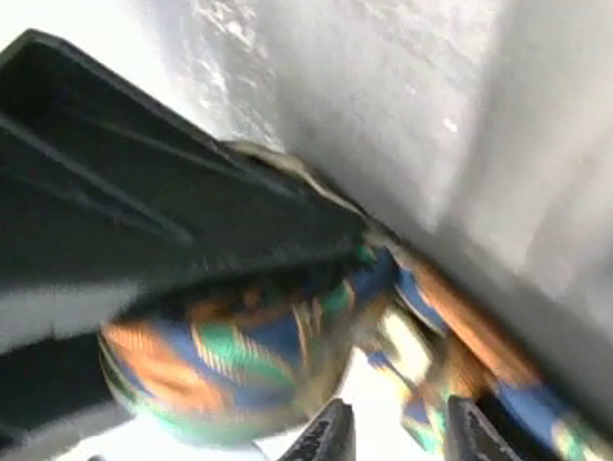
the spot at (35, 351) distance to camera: 7 inches
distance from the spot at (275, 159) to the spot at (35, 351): 3 inches
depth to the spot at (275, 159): 7 inches
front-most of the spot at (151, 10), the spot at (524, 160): the spot at (524, 160)
